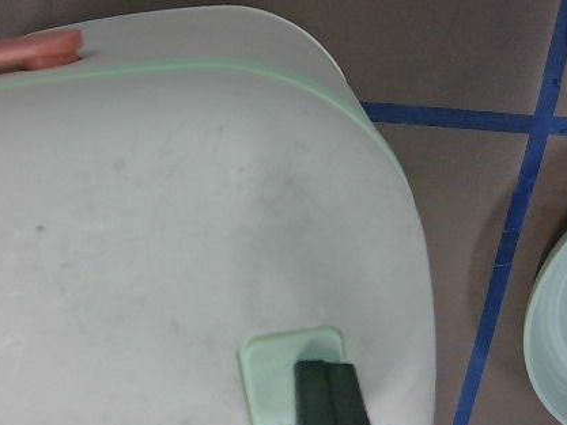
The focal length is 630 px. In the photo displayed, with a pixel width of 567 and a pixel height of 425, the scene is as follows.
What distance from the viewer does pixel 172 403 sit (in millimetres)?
158

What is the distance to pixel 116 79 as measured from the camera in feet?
0.470

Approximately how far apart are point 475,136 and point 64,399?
0.803ft

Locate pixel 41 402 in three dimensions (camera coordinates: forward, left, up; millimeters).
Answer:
(158, 59, -47)

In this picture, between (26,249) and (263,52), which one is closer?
(26,249)

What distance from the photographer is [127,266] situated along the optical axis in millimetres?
142

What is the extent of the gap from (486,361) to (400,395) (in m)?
0.251

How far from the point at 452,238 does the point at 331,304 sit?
221 millimetres

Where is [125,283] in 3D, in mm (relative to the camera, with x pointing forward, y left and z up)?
(143, 36, -16)

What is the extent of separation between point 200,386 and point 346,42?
200mm

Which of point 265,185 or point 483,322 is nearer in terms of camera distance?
point 265,185

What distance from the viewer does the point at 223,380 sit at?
156mm

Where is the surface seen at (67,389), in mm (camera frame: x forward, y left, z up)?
(156, 52, -43)

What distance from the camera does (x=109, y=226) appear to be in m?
0.139

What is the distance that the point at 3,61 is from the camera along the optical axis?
0.528ft

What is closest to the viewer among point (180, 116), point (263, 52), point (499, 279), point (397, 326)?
point (180, 116)

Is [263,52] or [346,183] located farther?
[263,52]

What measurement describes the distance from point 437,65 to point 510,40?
37 millimetres

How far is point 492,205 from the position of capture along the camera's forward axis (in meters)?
0.345

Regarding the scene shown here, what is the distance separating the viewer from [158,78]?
0.468 ft

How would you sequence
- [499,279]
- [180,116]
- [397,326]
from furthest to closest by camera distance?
[499,279]
[397,326]
[180,116]

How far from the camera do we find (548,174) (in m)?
0.338

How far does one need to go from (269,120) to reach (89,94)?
0.136ft
